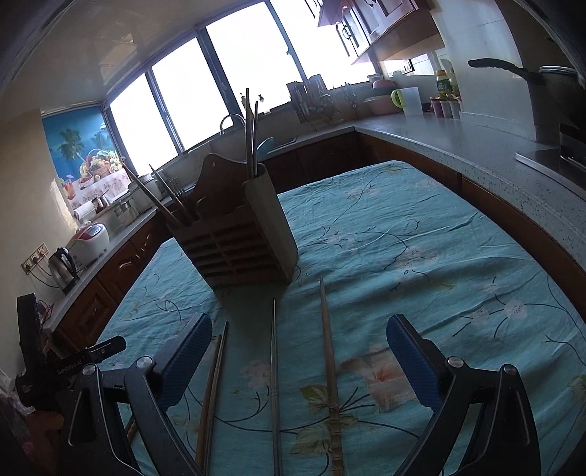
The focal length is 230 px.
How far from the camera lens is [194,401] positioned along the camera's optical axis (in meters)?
0.180

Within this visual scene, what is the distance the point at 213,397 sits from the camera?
0.178 metres

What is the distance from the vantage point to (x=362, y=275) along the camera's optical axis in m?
0.252

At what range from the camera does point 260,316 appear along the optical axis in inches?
10.16

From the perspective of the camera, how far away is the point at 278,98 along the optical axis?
157.5cm

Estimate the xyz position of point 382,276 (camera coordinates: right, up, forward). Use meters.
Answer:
(0.094, -0.028, 0.238)

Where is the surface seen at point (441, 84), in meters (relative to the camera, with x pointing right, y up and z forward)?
(0.700, 0.809, 0.696)

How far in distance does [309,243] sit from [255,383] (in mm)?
224

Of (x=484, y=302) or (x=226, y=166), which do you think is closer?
(x=484, y=302)

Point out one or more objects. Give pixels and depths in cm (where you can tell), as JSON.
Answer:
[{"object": "metal chopstick", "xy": [274, 366], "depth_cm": 19.2}, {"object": "pan handle", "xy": [501, 64]}]

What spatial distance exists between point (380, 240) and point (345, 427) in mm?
230

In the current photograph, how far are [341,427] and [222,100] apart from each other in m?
2.171

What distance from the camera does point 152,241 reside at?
1.293 m

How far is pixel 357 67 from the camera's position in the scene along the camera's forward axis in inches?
54.37

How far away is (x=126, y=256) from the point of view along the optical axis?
1.045 meters

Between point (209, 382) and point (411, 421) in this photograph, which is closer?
point (411, 421)

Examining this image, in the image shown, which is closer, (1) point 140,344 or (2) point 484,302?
(2) point 484,302

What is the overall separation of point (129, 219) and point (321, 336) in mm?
1929
